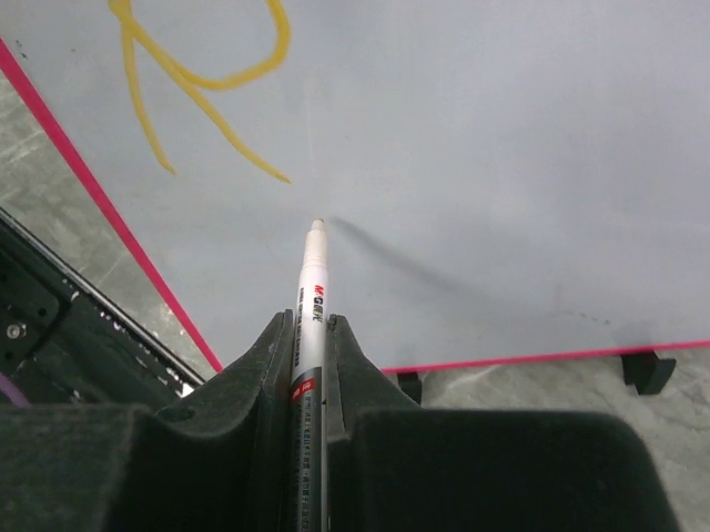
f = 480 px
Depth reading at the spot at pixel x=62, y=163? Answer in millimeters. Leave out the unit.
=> 347
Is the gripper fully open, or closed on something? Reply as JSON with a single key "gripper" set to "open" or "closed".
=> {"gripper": "closed"}
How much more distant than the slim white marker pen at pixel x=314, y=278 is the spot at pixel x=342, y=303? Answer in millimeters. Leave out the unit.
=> 95
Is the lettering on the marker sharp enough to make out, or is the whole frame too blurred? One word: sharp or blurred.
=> sharp
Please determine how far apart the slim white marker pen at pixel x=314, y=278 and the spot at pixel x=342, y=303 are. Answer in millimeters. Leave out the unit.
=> 97
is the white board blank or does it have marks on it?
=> It has yellow lines drawn on it near the top left.
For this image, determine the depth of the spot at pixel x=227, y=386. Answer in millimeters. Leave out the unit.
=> 86
